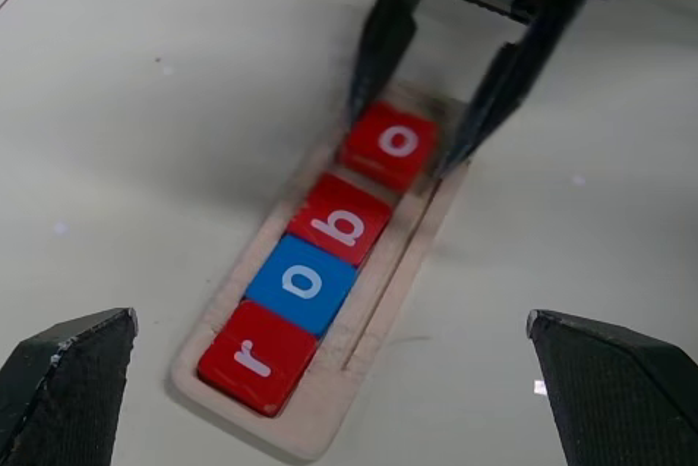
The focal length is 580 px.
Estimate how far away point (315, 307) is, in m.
0.200
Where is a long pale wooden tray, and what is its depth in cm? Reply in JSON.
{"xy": [305, 428], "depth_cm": 18.6}
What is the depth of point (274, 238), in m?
0.217
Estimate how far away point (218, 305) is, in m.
0.204
